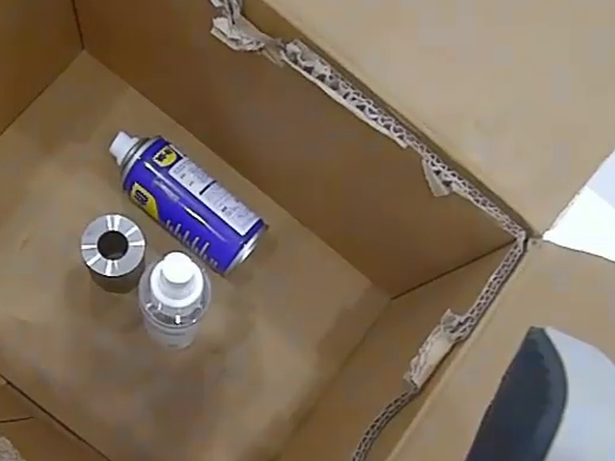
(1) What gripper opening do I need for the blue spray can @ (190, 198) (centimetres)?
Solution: 4.4 centimetres.
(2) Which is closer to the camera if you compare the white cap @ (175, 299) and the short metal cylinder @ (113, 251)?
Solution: The white cap.
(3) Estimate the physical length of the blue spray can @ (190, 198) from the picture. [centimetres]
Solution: 11.6 centimetres.
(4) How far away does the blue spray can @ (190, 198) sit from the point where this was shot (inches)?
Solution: 14.2 inches.
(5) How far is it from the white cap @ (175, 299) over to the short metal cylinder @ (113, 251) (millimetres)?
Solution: 98 millimetres.
